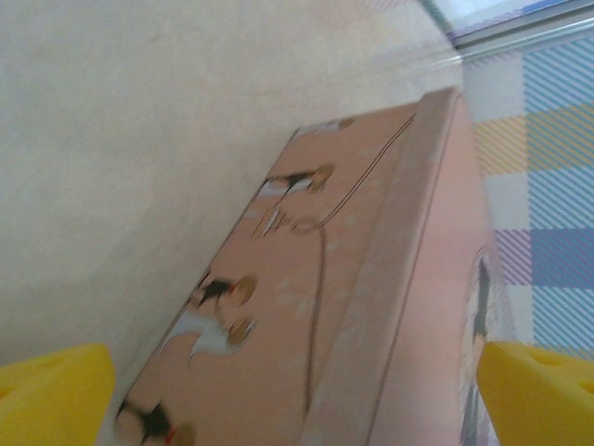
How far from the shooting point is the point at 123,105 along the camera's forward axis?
4.92 inches

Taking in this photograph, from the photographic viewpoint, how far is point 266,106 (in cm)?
18.5

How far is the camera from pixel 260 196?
0.173 m

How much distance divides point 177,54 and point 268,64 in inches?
2.24

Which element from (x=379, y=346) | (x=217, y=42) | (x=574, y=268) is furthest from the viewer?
(x=574, y=268)

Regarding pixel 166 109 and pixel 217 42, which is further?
pixel 217 42

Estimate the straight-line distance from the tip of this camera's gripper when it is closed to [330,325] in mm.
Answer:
14

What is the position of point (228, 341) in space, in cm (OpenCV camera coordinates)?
(-2.0, 3.7, 11.5)

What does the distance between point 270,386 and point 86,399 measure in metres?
0.043

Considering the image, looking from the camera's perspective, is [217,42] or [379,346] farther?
[217,42]

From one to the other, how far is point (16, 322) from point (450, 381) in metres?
0.136

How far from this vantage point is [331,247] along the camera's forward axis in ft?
0.405

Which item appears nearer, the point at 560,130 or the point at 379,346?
the point at 379,346

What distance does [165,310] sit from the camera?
136 millimetres

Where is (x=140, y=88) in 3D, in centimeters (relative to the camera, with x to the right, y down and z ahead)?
(-5.4, -4.9, 13.0)

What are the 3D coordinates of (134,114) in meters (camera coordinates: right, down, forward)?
(-0.056, -0.039, 0.128)

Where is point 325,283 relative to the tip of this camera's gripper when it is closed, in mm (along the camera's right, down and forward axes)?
(10, -17, 20)

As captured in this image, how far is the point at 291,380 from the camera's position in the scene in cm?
9.4

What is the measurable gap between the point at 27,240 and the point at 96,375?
1.76 inches

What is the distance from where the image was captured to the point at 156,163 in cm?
13.4

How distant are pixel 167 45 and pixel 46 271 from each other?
0.092m

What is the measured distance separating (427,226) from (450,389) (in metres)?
0.060

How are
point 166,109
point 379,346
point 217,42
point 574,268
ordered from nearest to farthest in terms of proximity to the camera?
1. point 379,346
2. point 166,109
3. point 217,42
4. point 574,268

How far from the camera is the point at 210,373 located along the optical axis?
0.109 meters

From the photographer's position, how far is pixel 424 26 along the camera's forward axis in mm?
401

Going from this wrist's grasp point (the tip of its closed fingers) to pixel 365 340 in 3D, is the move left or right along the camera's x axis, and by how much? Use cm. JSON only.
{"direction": "right", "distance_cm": 1.8}

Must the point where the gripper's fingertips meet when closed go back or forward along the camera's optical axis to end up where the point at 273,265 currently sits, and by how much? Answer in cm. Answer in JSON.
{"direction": "forward", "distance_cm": 3.9}
